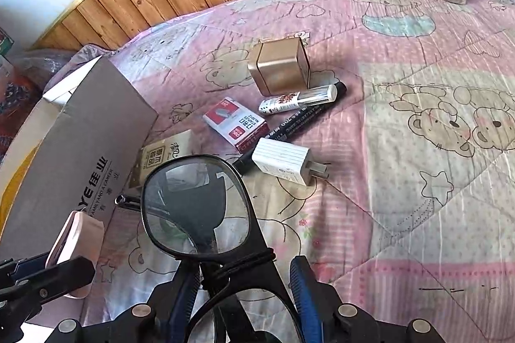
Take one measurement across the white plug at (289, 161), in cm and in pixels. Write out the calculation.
Physical size ≈ 6.0 cm
Endpoints: (254, 150), (328, 173)
Apparent size = √((328 − 254)² + (173 − 150)²) = 77 px
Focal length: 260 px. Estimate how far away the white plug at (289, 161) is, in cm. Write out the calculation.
Distance = focal length × physical size / apparent size = 260 × 6.0 / 77 = 20.3 cm
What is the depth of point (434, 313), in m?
0.12
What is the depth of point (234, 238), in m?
0.11
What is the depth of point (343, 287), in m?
0.15
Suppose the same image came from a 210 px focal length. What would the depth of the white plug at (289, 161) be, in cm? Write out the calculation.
Distance = focal length × physical size / apparent size = 210 × 6.0 / 77 = 16.4 cm
